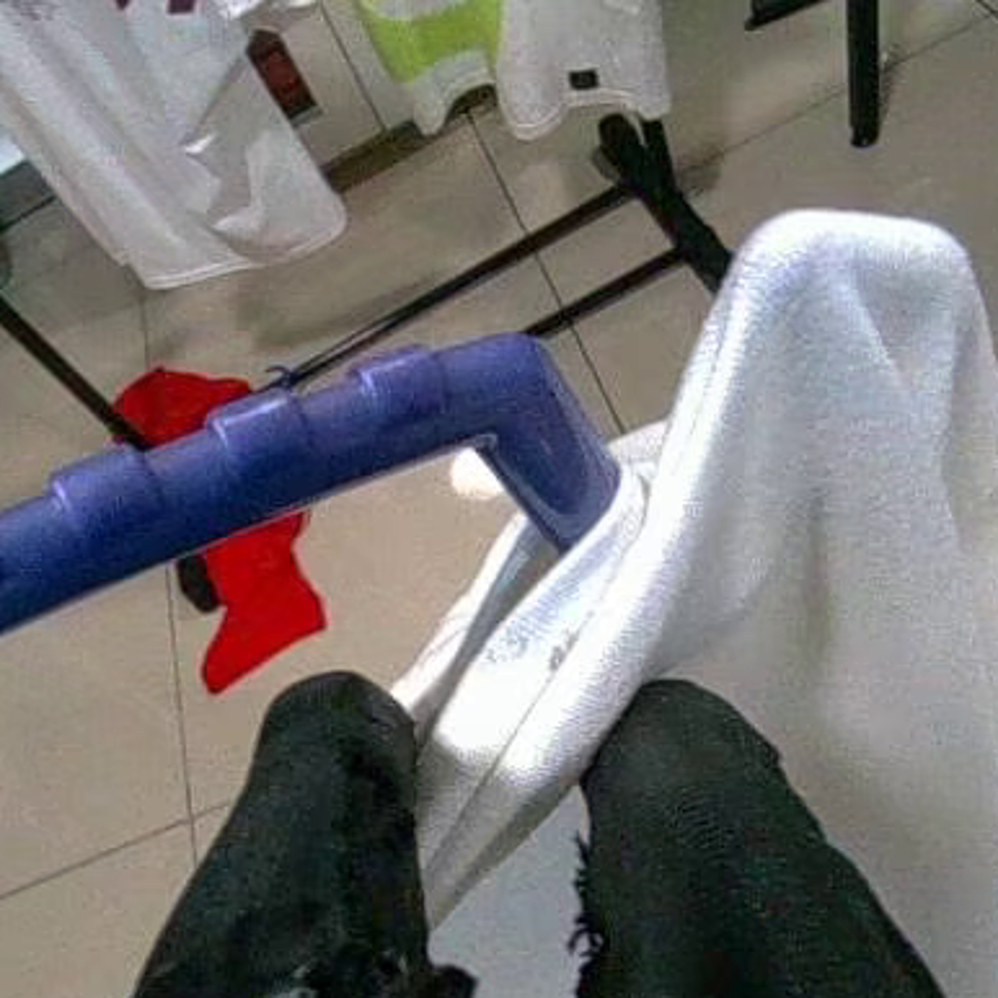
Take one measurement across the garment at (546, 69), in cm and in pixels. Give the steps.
Actual size ≈ 25.1 cm
Opposite edges: (389, 69), (665, 69)
Size in the image = 665 - 389 = 276 px
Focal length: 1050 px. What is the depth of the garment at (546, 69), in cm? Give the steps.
Distance = focal length · actual size / size in the image = 1050 · 25.1 / 276 = 95.5 cm
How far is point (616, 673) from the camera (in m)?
0.090
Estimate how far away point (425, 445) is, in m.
0.098
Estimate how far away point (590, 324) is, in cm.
107.7
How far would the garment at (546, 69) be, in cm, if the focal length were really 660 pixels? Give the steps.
Distance = focal length · actual size / size in the image = 660 · 25.1 / 276 = 60.0 cm
